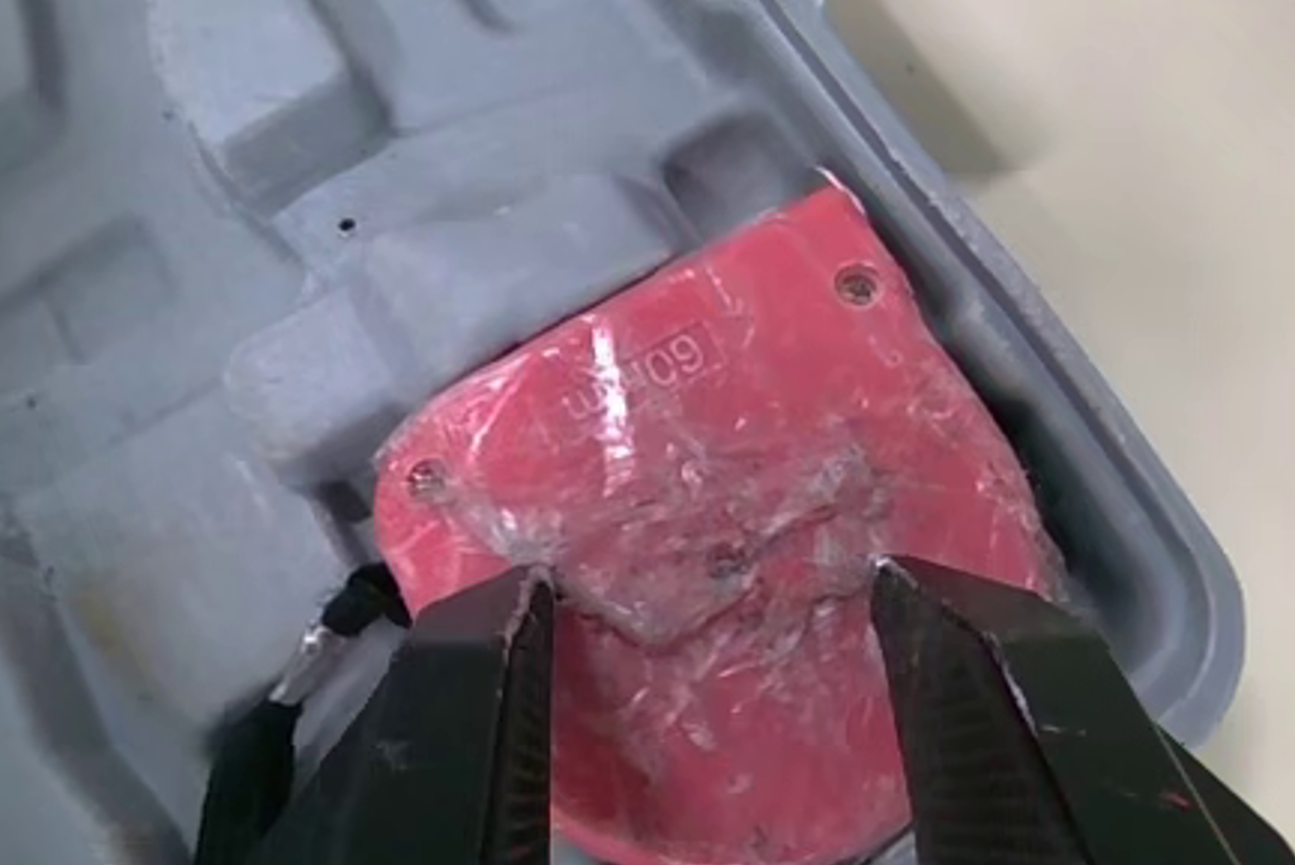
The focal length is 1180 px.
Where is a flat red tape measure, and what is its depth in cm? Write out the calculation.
Position in the image: (728, 459)
Endpoints: (579, 314), (899, 831)
Size in pixels = √((899 − 579)² + (831 − 314)²) = 608 px
Real size ≈ 5.4 cm
Depth = focal length × real size ÷ size in pixels = 1180 × 5.4 ÷ 608 = 10.5 cm
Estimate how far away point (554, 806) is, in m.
0.099
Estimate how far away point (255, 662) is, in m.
0.115
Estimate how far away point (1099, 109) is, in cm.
12.8
